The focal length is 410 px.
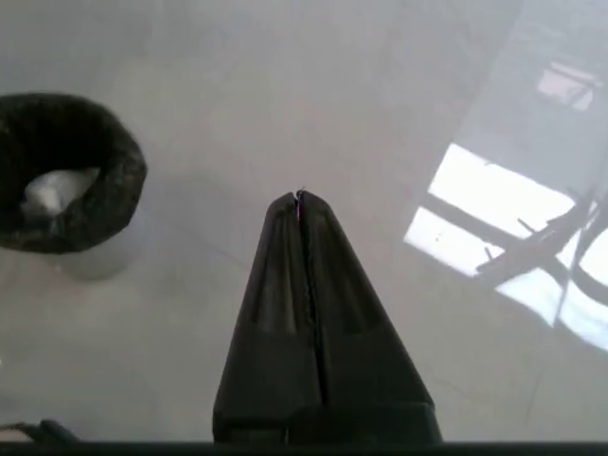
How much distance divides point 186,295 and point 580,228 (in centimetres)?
83.6

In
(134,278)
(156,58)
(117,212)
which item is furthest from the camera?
(156,58)

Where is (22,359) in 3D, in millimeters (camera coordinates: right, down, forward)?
(-467, 218, 634)

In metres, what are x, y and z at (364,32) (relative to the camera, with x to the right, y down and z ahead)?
(0.146, -0.479, 1.011)

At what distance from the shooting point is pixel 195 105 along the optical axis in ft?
2.840

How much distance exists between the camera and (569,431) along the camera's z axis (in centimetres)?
74.8

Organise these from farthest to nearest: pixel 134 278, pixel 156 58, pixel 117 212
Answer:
pixel 156 58 → pixel 134 278 → pixel 117 212

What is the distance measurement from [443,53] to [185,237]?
760 millimetres

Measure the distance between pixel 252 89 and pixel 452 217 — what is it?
0.507 meters

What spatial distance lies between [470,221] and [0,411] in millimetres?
912

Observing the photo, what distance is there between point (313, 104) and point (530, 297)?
1.940 feet

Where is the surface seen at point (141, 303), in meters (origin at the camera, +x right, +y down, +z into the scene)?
(-0.287, 0.134, 0.699)

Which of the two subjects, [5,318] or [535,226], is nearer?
[5,318]

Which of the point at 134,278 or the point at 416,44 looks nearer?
the point at 134,278

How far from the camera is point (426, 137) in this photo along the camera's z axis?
0.918 metres

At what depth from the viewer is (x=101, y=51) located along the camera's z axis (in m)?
0.882

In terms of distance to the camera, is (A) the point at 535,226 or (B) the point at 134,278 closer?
(B) the point at 134,278

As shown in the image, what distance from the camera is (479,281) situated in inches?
32.40

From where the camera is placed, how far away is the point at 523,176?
3.081 ft

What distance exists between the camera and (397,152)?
0.893m

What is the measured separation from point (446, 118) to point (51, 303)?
89.1 cm

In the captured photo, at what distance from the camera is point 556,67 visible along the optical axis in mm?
1077

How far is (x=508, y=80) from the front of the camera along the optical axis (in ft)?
3.336
